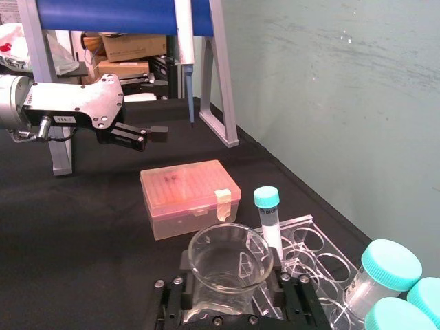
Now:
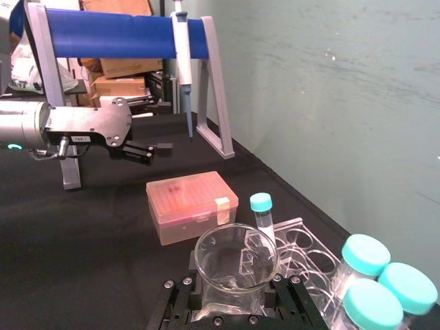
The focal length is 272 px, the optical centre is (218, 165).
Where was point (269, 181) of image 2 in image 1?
[276, 172]
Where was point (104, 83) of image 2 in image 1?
[108, 67]
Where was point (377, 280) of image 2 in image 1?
[406, 298]
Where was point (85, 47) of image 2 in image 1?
[75, 17]
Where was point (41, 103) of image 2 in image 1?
[19, 77]
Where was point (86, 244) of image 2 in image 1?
[73, 236]
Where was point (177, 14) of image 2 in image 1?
out of view
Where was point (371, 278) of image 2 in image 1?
[399, 296]
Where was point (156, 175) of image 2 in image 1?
[153, 163]
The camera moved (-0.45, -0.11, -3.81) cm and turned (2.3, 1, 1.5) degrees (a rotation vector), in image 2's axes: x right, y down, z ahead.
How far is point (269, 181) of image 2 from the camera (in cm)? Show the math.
In image 1: (276, 172)
Lens distortion: small
Corrected for the turn = (276, 172) rotated by (-2.3, -1, -1.5) degrees = (271, 181)
Disparity in x = 271 − 269 = 2 px, too small to triangulate
Estimated depth ≈ 53.0 cm
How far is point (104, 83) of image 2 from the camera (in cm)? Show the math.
In image 1: (108, 67)
Lens distortion: small
Corrected for the turn = (108, 67) rotated by (-2.3, -1, -1.5) degrees = (102, 81)
Disparity in x = 102 − 104 = -2 px, too small to triangulate
Estimated depth ≈ 167.1 cm
